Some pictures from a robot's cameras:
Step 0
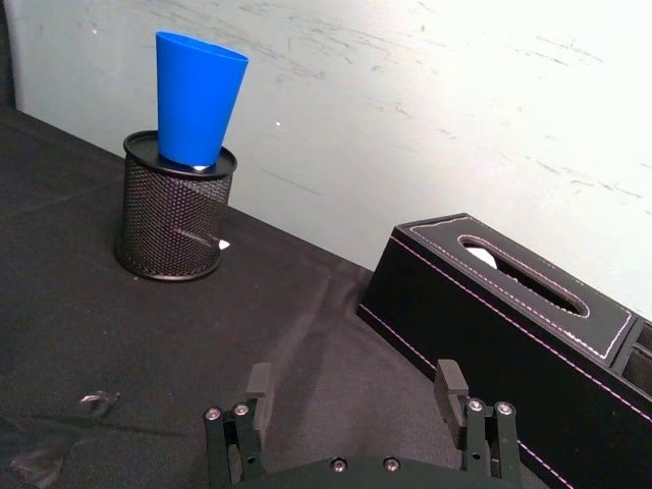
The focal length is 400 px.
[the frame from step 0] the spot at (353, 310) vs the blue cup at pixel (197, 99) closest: The blue cup at pixel (197, 99)
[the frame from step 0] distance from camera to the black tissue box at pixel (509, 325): 273mm
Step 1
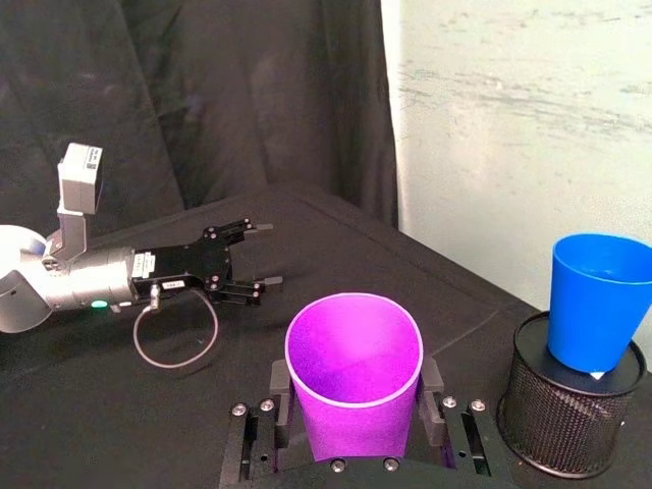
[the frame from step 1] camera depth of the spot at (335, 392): 183mm
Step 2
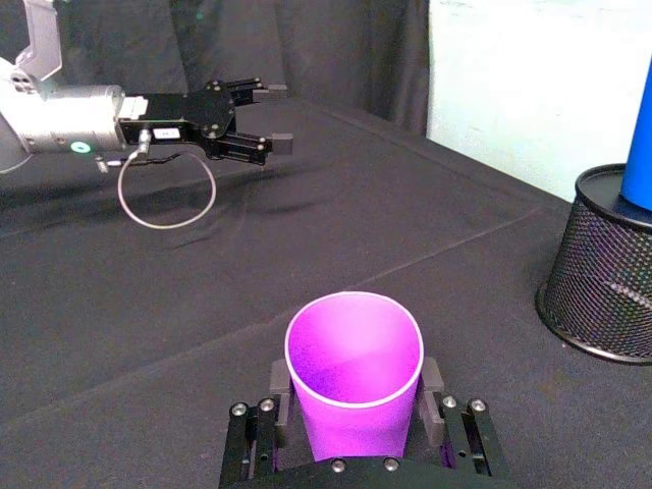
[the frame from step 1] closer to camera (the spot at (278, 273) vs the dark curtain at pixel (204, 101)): The spot at (278, 273)
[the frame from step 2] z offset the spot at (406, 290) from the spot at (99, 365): 49mm
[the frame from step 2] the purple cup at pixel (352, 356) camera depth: 178mm
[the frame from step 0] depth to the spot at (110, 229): 360mm
